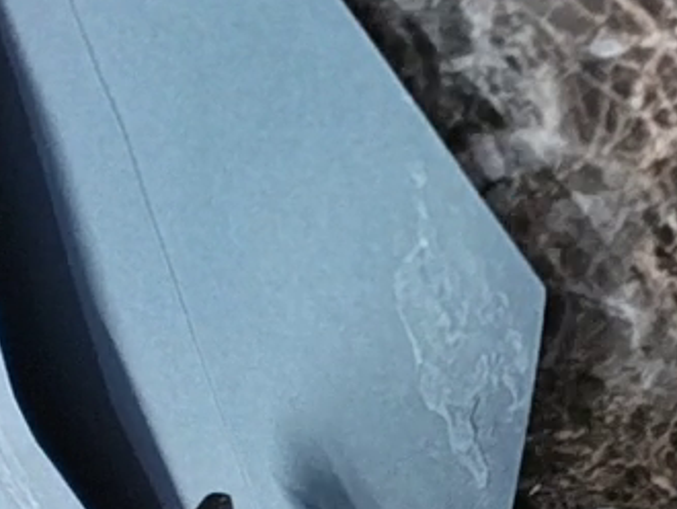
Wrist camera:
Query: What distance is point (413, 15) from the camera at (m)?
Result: 0.083 meters
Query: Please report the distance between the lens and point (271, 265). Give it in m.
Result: 0.100 meters
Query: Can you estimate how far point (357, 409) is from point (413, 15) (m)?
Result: 0.056 meters
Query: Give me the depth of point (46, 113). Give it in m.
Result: 0.112 meters
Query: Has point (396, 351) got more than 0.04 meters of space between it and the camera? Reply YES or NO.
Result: YES
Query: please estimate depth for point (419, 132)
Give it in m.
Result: 0.085 meters
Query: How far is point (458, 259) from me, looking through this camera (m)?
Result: 0.088 meters
